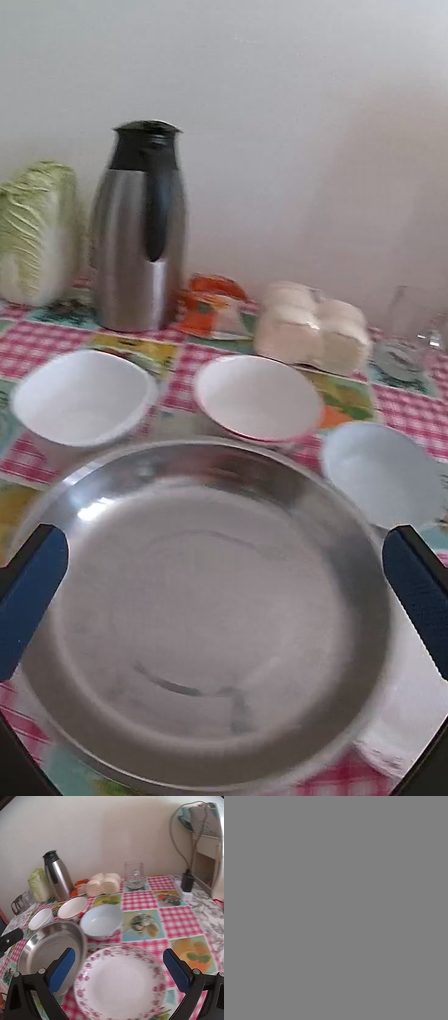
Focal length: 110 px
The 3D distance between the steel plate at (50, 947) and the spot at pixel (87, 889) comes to 28 centimetres.
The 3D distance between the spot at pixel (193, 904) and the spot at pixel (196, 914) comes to 6 centimetres.
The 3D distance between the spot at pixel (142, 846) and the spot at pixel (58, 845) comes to 51 centimetres.
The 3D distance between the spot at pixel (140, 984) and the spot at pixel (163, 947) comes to 11 centimetres.
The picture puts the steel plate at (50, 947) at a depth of 25 centimetres.
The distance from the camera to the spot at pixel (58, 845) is 52 centimetres.
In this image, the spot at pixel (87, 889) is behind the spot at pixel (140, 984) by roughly 29 centimetres.
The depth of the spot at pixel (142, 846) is 50 centimetres.
